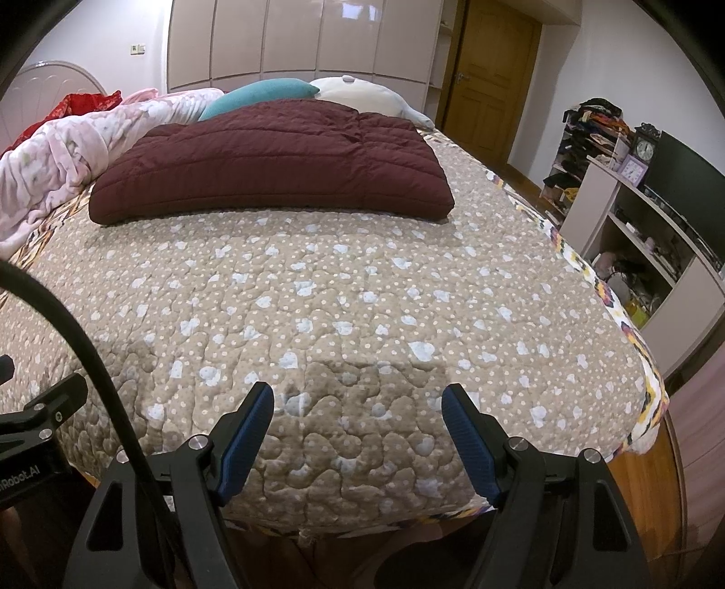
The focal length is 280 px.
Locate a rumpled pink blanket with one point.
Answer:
[59, 150]

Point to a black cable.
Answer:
(94, 376)

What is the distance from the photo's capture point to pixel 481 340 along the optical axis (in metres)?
0.202

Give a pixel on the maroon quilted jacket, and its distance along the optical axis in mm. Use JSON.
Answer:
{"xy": [271, 165], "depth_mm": 257}

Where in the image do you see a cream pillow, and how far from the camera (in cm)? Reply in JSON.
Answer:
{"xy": [362, 92], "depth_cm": 74.0}

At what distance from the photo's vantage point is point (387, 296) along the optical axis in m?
0.223

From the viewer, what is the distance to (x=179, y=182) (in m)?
0.251

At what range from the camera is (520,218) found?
0.372m

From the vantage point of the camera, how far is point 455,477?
0.148 metres

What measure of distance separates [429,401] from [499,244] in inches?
9.43

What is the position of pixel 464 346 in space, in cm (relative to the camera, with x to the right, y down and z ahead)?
(7.9, 2.5, 19.7)

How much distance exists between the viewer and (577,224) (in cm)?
125.6

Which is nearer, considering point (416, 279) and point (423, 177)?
point (416, 279)

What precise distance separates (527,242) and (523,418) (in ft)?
0.861

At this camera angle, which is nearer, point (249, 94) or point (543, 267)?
point (543, 267)

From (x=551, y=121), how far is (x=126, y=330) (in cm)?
319.0

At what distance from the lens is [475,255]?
0.283 metres

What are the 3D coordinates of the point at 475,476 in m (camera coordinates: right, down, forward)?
(0.039, 0.055, 0.075)

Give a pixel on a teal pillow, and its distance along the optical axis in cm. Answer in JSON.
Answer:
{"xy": [260, 94], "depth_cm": 66.4}

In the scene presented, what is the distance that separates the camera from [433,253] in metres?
0.275

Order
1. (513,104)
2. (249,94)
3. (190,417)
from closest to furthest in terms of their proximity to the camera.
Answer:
(190,417) < (249,94) < (513,104)

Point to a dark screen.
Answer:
(688, 177)

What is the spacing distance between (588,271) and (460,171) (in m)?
0.323
